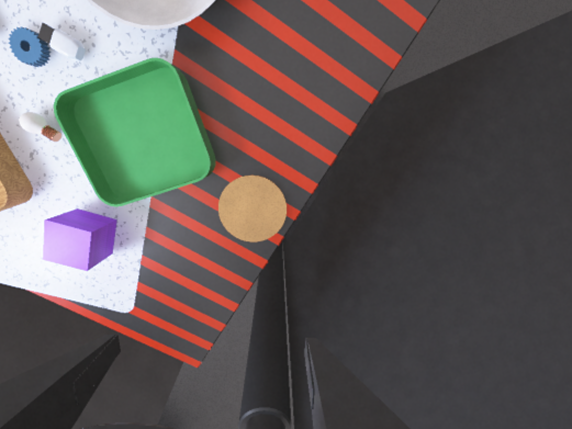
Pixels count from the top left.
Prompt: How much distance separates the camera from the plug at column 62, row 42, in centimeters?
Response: Depth: 28.0 cm.

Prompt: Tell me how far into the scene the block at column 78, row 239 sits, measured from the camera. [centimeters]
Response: The block at column 78, row 239 sits about 30.0 cm away.

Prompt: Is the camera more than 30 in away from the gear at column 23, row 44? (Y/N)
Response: N

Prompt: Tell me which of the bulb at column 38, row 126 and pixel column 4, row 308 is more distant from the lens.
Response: The more distant is pixel column 4, row 308.

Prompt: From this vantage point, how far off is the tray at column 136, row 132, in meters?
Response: Looks like 0.319 m.

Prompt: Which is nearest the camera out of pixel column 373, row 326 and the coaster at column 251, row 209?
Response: It looks like the coaster at column 251, row 209 is nearer.

